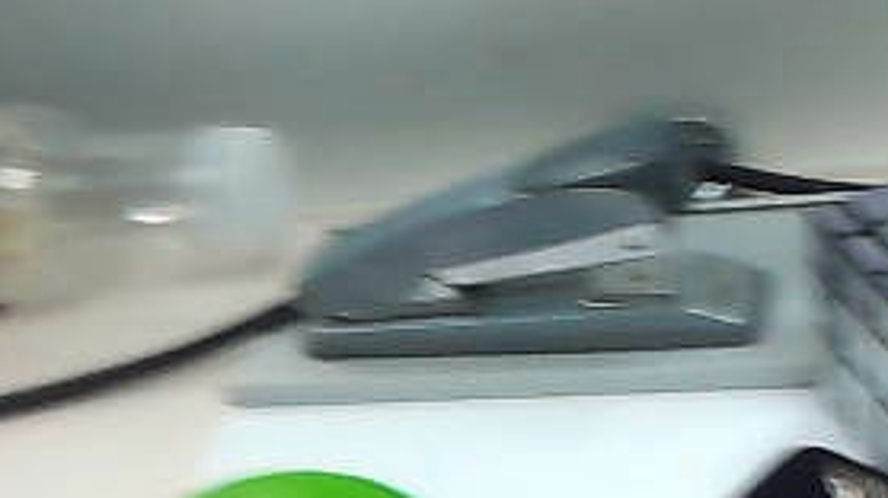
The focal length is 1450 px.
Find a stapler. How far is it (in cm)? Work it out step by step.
Position in the image: (547, 253)
Opposite edges: (526, 161), (536, 352)
Span in the image = sqrt((536 - 526)**2 + (352 - 161)**2) = 191 px
True span ~ 5.3 cm
Depth = focal length * true span / span in the image = 1450 * 5.3 / 191 = 40.2 cm
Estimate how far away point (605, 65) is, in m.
0.454
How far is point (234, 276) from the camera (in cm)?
48.3
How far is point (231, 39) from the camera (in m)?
0.471
